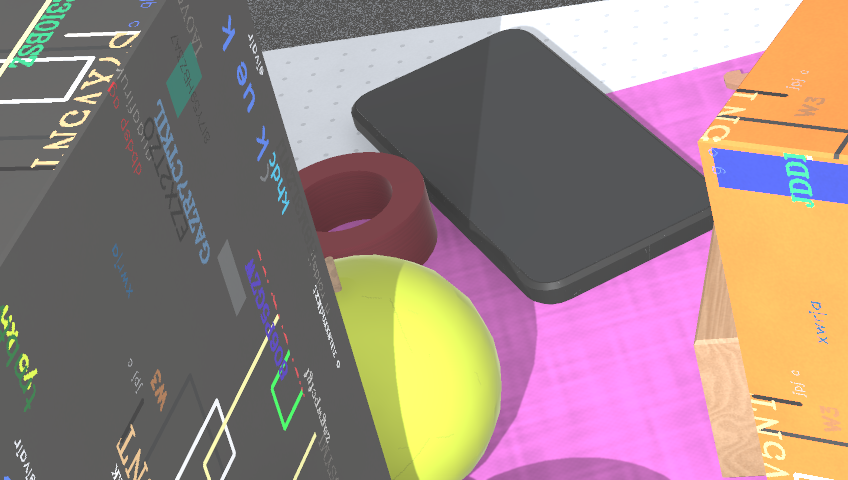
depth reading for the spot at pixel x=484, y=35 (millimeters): 1021
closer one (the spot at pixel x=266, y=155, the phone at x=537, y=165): spot at pixel x=266, y=155
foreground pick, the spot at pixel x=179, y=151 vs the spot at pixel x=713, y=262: spot at pixel x=179, y=151
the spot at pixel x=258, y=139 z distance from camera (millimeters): 679
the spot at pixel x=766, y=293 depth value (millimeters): 648
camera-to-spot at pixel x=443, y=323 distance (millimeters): 790
